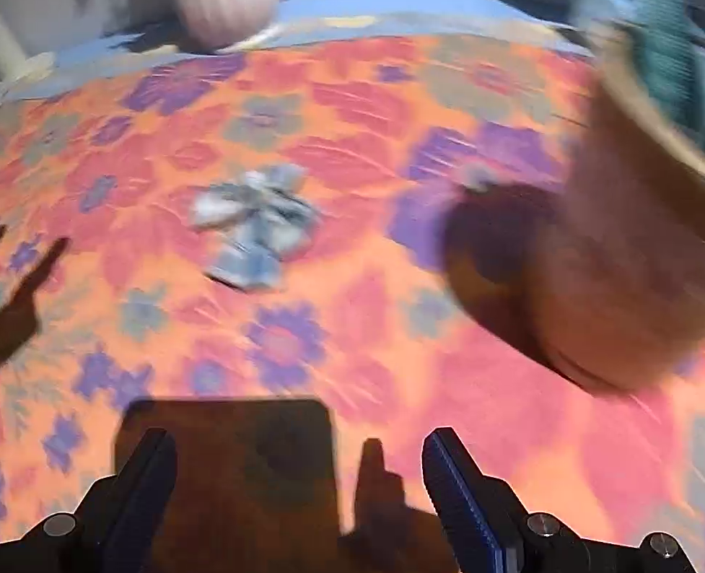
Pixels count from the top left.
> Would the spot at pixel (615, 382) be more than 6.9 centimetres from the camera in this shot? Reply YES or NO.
YES
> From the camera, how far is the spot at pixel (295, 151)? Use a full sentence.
The range from the camera to the spot at pixel (295, 151) is 26.4 centimetres.
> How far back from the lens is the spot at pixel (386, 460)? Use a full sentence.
The range from the camera to the spot at pixel (386, 460) is 16.7 centimetres.
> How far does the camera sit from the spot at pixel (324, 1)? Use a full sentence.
The depth at the spot at pixel (324, 1) is 40.4 centimetres.
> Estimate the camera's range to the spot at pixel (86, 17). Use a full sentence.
The camera is separated from the spot at pixel (86, 17) by 43.5 centimetres.
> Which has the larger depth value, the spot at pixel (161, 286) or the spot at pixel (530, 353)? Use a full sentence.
From the camera's viewpoint, the farther of the spot at pixel (161, 286) and the spot at pixel (530, 353) is the spot at pixel (161, 286).
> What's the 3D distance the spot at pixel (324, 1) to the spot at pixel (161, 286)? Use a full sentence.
In the real scene, the spot at pixel (324, 1) and the spot at pixel (161, 286) are separated by 36.3 centimetres, point to point.
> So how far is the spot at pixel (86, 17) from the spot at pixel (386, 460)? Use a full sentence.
distance from the spot at pixel (86, 17) to the spot at pixel (386, 460) is roughly 62.4 centimetres
